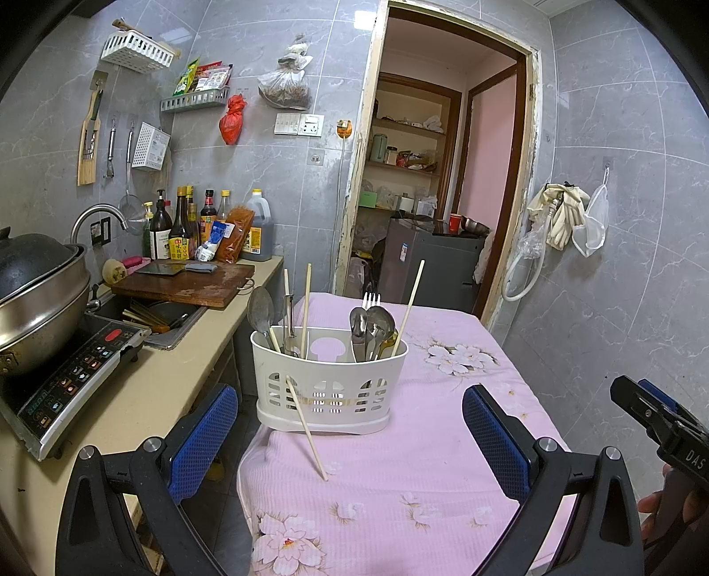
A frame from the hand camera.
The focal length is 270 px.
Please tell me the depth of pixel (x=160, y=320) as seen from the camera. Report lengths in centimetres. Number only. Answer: 51.3
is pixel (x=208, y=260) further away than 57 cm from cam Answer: Yes.
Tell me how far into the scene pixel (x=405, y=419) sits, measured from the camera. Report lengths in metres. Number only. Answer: 0.385
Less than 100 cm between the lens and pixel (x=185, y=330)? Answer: Yes.
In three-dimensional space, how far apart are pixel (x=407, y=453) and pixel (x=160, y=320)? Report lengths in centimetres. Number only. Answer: 56.6
